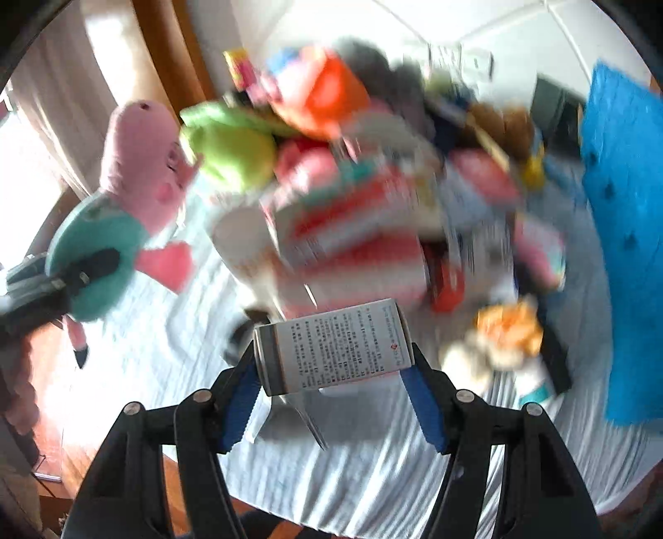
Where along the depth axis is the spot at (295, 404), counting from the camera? The depth of the spot at (295, 404) is 8.4 inches.
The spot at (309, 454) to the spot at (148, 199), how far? Measured point to point, the spot at (309, 454) and the spot at (148, 199) are 9.9 inches apart.
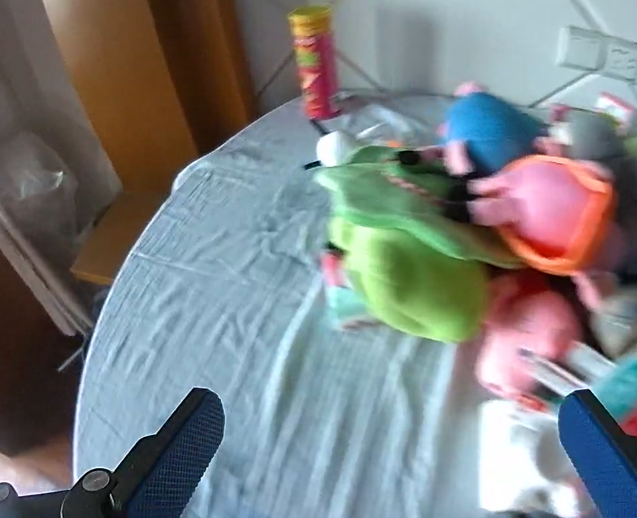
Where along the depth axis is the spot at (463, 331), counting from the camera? The depth of the spot at (463, 331) is 13.2 inches.
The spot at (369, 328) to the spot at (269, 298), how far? Measured point to point, the spot at (369, 328) and the spot at (269, 298) are 5.1 inches apart.
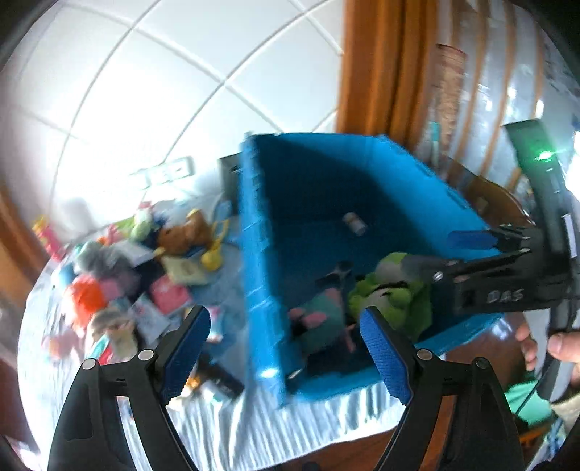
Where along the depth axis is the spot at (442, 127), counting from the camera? The depth of the spot at (442, 127) is 35.5 inches.
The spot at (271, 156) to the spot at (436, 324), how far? Measured point to point, the spot at (271, 156) and the spot at (436, 324) are 23.2 inches apart.
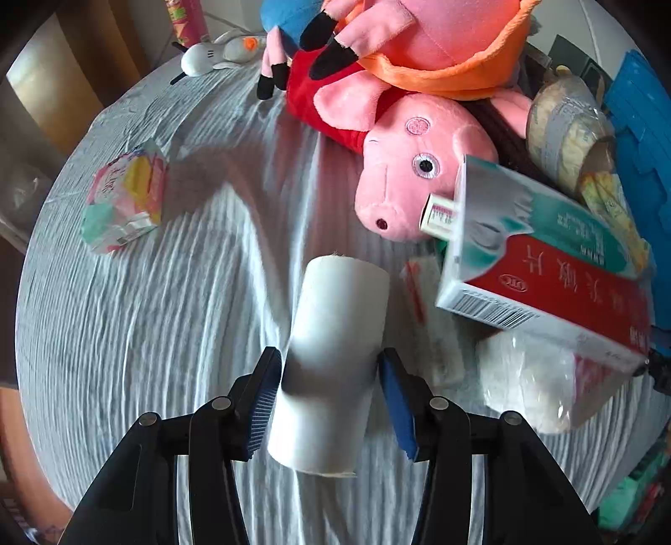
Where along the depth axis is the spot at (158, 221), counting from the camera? The depth of the spot at (158, 221) is 6.7 inches.
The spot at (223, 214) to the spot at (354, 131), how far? Measured point to point, the spot at (223, 214) and the spot at (354, 131) are 4.6 inches apart.
